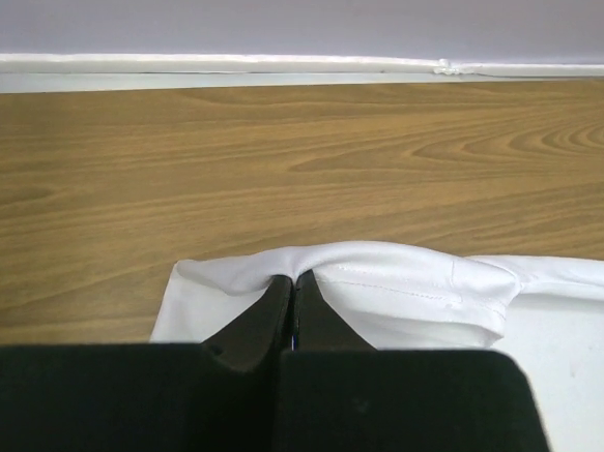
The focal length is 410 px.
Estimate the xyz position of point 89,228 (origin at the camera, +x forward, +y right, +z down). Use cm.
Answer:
(24.5, -12.7, 0.1)

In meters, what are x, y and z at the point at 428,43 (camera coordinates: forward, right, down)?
(0.334, 0.106, -0.153)

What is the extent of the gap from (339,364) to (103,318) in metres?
0.232

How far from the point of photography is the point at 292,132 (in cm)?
29.4

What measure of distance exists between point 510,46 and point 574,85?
0.078 metres

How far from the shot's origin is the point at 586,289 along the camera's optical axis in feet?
0.942

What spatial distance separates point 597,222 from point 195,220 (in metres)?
0.316

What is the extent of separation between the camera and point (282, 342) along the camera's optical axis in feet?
0.263

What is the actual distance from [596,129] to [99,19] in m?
0.413

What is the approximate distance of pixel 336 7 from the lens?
0.932ft

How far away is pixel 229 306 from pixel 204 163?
0.326ft

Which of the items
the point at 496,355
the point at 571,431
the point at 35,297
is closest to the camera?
the point at 496,355

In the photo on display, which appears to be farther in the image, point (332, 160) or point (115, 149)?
point (332, 160)

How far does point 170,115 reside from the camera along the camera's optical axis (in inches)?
11.01

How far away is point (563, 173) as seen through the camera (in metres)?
0.332

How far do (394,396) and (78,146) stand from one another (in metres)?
0.281

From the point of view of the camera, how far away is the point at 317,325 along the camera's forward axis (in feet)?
0.296

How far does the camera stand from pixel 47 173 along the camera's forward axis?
9.87 inches

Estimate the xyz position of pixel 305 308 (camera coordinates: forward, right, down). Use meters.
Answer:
(0.100, 0.001, 0.020)

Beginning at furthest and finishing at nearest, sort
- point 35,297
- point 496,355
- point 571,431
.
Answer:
point 571,431
point 35,297
point 496,355

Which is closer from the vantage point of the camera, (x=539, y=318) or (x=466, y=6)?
(x=539, y=318)

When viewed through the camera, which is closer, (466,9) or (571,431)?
(571,431)

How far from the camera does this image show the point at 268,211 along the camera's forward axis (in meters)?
0.270
